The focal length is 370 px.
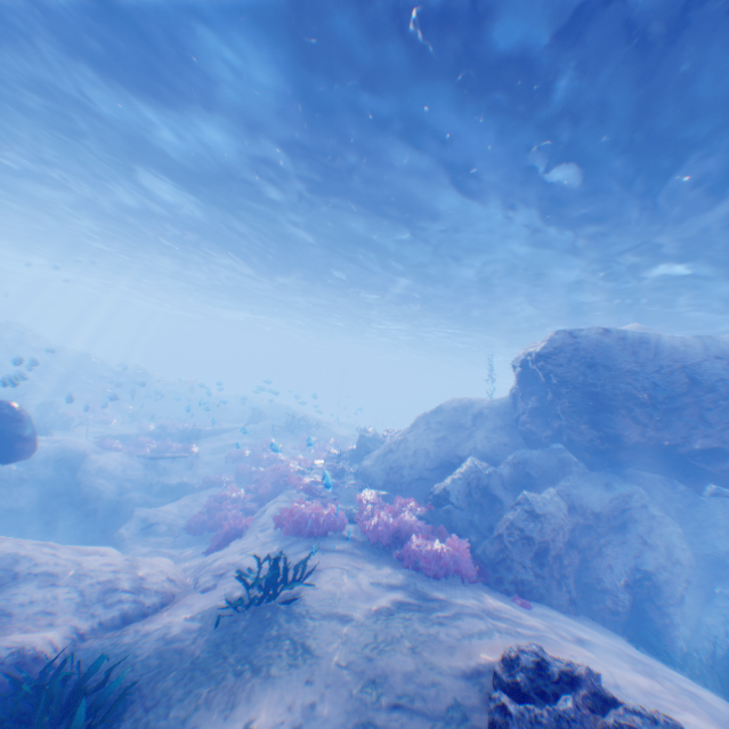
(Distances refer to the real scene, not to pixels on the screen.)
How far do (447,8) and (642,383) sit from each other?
9198 millimetres

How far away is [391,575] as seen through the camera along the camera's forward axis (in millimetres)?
7661

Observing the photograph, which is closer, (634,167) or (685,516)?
(634,167)

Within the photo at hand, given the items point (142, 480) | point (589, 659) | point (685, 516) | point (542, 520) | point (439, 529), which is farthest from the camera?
point (142, 480)

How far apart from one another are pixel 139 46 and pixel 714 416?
16505 millimetres

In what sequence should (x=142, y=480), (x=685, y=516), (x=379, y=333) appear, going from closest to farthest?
(x=685, y=516)
(x=142, y=480)
(x=379, y=333)

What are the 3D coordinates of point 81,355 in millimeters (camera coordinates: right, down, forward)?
(-23796, -761, 30764)

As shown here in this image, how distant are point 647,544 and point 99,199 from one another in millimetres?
26847

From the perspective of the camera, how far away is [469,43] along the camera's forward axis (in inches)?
282

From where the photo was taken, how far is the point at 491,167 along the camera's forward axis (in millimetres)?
10556

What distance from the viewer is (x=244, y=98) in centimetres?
986

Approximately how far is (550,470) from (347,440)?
15925mm

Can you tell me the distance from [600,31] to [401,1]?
3.61m

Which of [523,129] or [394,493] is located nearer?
[523,129]

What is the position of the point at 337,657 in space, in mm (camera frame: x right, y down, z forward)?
(-377, 4054, 5053)

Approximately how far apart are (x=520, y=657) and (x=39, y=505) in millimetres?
20064

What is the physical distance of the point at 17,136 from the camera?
47.0 ft

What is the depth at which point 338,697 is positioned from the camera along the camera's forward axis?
14.6 feet

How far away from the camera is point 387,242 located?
1715 centimetres

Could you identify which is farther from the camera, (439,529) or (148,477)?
(148,477)

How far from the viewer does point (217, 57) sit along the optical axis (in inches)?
343

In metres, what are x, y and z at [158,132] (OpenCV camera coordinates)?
(-6.90, -7.74, 12.21)

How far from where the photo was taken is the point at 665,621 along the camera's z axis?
9439 millimetres
